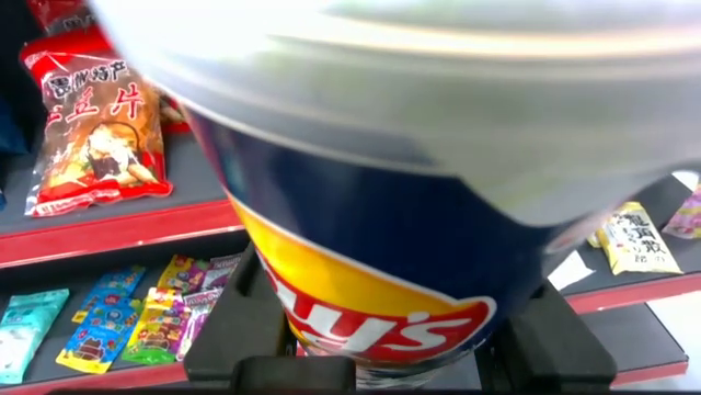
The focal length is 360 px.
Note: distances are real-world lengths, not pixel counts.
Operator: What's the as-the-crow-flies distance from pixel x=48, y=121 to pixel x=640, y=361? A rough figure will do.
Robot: That's roughly 58 in.
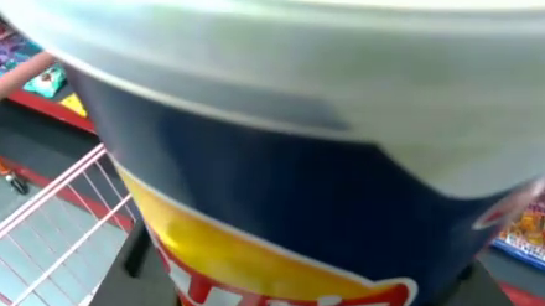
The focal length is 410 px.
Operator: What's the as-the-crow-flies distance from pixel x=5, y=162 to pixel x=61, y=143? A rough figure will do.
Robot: That's roughly 9 in.
